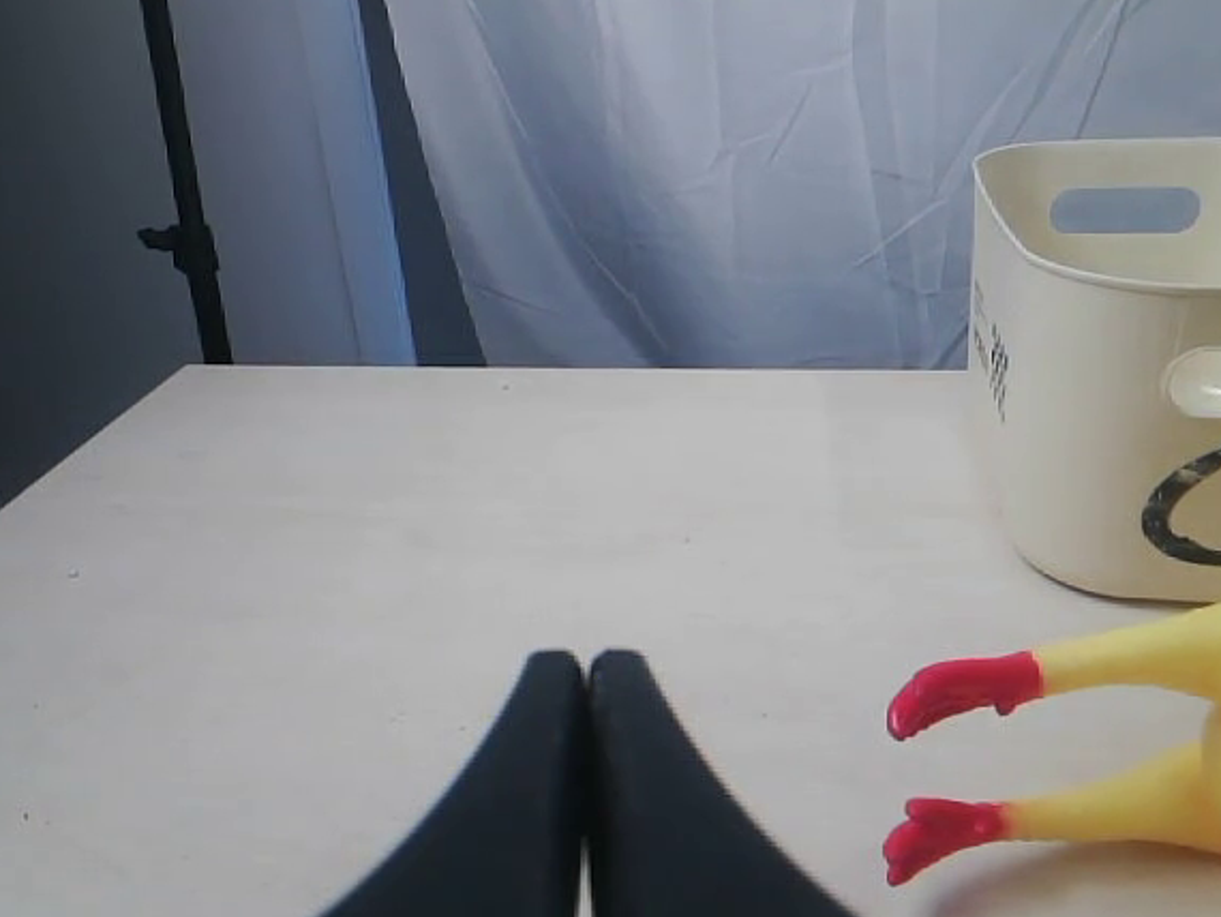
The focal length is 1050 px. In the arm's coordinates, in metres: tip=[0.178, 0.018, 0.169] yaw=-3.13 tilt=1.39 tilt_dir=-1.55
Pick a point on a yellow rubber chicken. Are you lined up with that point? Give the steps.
Yellow rubber chicken: pixel (1196, 795)
Where the gripper would land if lowered straight down: below the picture
Offset right in the picture ≈ 0.176 m
Offset up in the picture ≈ 0.132 m
Picture right, in the arm's axes = (cos(yaw), sin(yaw)) = (cos(-3.13), sin(-3.13)) = (-1.000, -0.012)
Picture up, in the arm's axes = (-sin(yaw), cos(yaw)) = (0.012, -1.000)
Move = offset right × picture right + offset up × picture up = 0.176 × (-1.000, -0.012) + 0.132 × (0.012, -1.000) = (-0.174, -0.134) m
Goal = tip + move = (0.178, 0.018) + (-0.174, -0.134) = (0.004, -0.116) m
Length of the move = √((-0.174)² + (-0.134)²) = 0.220 m
Lined up (within 0.02 m)? 0.220 ≥ 0.02, so no
